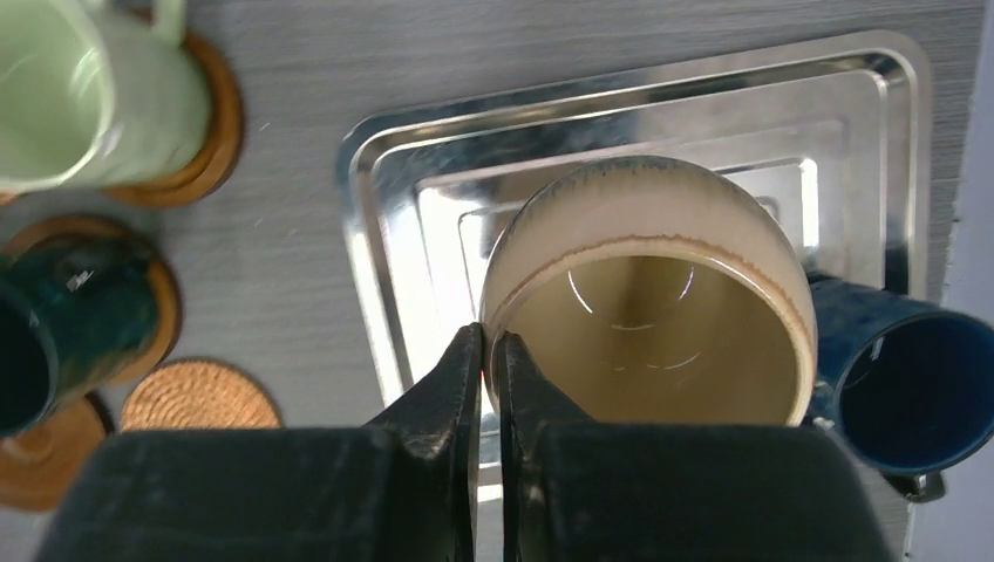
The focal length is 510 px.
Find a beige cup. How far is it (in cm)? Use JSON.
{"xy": [647, 283], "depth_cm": 17.6}
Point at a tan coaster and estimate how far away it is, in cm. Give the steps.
Position in the image: (195, 395)
Endpoints: (130, 395), (264, 393)
Size in the image = √((264 - 130)² + (395 - 393)²) = 134 px
Actual size ≈ 9.0 cm
Distance = focal length × actual size / size in the image = 510 × 9.0 / 134 = 34.3 cm
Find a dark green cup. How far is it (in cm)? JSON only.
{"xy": [77, 297], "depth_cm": 24.9}
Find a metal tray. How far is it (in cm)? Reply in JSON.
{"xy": [802, 116], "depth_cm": 30.3}
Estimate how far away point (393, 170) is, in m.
0.31
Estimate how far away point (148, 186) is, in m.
0.30
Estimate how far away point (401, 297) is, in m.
0.32
